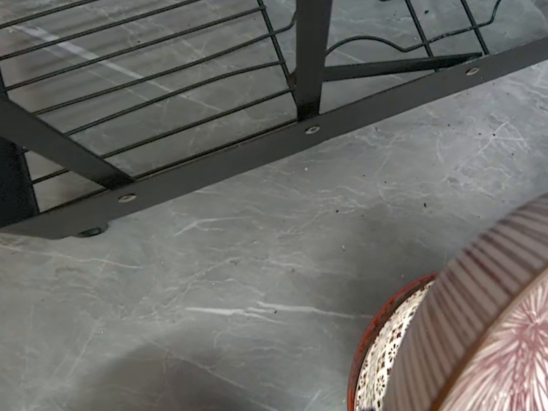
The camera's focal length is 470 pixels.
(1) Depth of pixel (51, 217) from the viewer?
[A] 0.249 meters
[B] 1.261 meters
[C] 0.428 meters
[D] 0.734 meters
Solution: A
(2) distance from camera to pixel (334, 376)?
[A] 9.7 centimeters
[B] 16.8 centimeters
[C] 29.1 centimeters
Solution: C
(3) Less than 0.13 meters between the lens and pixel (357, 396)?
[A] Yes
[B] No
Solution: B
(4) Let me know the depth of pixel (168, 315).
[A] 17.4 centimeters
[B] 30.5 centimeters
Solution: B
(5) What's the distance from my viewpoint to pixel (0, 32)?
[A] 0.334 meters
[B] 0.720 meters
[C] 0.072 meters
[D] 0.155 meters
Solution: A
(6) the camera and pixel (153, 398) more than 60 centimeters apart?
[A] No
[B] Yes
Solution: A
